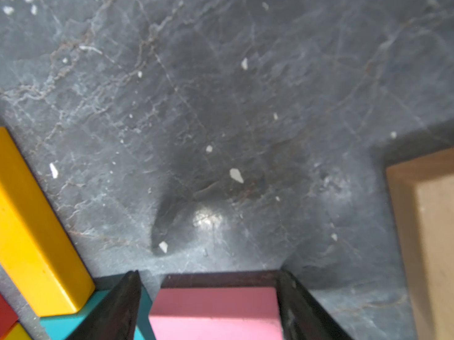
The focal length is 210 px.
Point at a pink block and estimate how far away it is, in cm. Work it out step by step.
Pixel: (196, 316)
Edges: (149, 317), (279, 317)
Apparent span = 279 − 149 = 130 px
Physical span ≈ 6.0 cm
Distance = focal length × physical span / apparent span = 210 × 6.0 / 130 = 9.7 cm
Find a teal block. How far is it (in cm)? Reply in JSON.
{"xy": [60, 325], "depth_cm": 11.1}
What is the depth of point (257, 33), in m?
0.067
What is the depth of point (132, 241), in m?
0.103
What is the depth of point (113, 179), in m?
0.093
